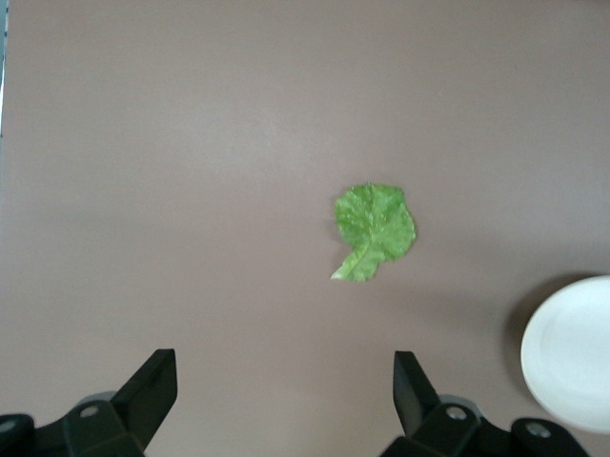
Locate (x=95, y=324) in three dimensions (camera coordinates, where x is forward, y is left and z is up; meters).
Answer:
(0.681, 0.394, -0.170)

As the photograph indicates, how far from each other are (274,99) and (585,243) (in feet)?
1.672

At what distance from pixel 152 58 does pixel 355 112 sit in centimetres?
35.0

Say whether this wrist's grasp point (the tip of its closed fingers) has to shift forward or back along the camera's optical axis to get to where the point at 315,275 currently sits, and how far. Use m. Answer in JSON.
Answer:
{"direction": "forward", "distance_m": 0.438}

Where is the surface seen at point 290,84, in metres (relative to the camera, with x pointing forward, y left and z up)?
(0.576, 0.028, 0.232)

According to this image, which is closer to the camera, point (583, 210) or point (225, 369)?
point (583, 210)

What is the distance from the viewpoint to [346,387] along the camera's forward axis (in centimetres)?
61.4

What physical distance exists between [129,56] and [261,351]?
1.794 ft

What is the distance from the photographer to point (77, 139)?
0.647 metres

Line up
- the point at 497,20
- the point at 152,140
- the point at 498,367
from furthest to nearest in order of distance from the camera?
the point at 152,140 > the point at 498,367 > the point at 497,20

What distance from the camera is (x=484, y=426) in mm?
107

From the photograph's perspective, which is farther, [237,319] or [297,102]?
[237,319]

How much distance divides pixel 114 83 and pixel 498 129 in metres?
0.621

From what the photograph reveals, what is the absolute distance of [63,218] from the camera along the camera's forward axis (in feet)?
2.194

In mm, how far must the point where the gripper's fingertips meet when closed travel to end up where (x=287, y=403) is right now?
524

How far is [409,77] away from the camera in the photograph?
0.546m

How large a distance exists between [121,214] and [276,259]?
29.0cm

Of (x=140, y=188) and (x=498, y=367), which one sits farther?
(x=140, y=188)

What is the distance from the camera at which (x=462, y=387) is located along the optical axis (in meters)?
0.581

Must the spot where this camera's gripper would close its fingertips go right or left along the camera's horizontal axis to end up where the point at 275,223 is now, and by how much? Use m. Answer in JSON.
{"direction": "left", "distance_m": 0.042}

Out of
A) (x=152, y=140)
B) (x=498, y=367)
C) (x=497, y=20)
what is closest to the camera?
(x=497, y=20)

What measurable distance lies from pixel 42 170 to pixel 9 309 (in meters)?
0.283

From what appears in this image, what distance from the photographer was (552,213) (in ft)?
1.749

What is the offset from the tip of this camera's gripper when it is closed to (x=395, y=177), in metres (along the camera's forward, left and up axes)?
(0.401, -0.143, 0.147)

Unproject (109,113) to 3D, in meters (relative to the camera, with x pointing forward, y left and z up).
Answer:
(0.631, 0.343, 0.205)

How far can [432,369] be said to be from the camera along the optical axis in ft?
1.925

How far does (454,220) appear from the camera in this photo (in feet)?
1.828
